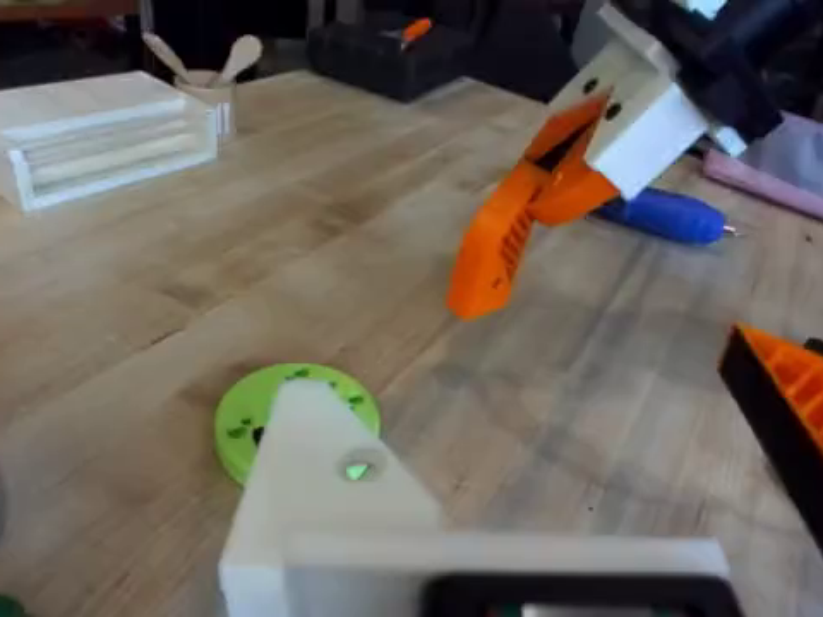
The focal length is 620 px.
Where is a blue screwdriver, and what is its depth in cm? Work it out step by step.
Location: (676, 216)
Endpoints: (662, 235), (673, 192)
Size in the image = √((673 - 662)² + (235 - 192)²) = 44 px
Actual size ≈ 4.6 cm
Depth = focal length · actual size / size in the image = 620 · 4.6 / 44 = 64.8 cm
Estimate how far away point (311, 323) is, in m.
0.457
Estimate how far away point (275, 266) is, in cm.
50.8
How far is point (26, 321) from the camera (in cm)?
41.0
